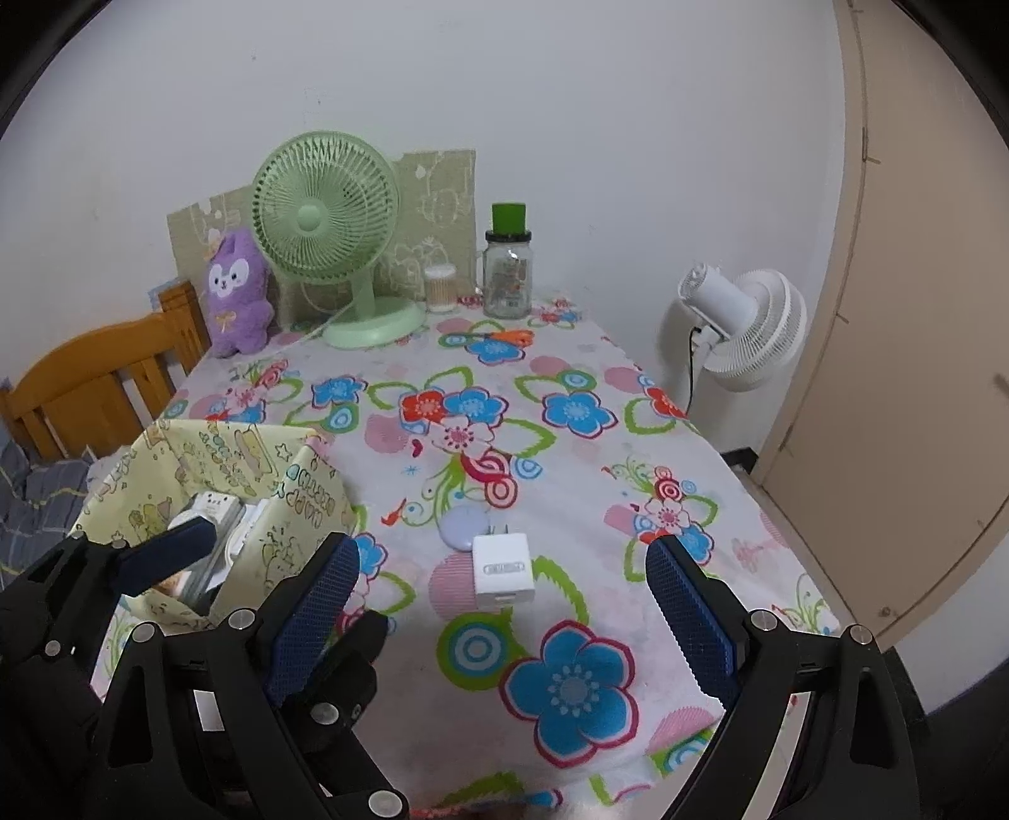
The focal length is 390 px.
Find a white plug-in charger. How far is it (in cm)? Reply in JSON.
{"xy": [502, 565], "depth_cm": 24.5}
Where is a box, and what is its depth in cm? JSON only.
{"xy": [180, 459], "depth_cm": 26.8}
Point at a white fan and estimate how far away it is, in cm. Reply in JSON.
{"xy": [751, 320], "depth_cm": 63.9}
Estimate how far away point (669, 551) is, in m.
0.10
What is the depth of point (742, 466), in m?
1.33
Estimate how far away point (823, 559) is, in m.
0.95
